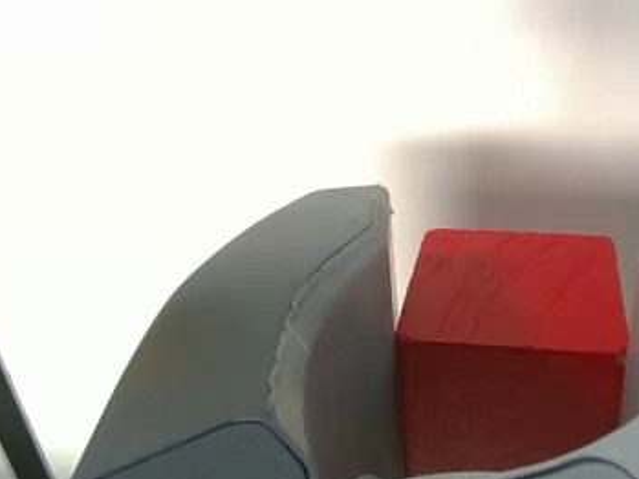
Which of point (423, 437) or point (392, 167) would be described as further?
point (392, 167)

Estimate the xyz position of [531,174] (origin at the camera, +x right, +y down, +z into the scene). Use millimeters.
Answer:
(57, -17, 186)

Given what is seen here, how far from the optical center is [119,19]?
20.0 centimetres

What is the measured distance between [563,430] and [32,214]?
0.188 meters

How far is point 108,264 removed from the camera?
244mm

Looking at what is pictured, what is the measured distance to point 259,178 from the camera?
0.211 meters

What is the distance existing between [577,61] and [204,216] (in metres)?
0.117

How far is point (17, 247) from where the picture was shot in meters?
0.252

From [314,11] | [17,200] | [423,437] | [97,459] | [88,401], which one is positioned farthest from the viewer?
[88,401]

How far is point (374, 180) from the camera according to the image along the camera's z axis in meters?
0.201

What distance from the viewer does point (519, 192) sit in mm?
190

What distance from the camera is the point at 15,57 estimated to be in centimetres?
21.5

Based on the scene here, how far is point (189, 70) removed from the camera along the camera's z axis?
201 millimetres

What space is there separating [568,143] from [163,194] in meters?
0.120

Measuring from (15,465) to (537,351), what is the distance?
0.270 meters

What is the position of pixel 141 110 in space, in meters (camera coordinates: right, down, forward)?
(-0.050, -0.037, 0.212)

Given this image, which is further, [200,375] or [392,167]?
[392,167]

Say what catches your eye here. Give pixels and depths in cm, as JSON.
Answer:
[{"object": "red cube", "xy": [511, 351], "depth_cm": 11.7}]
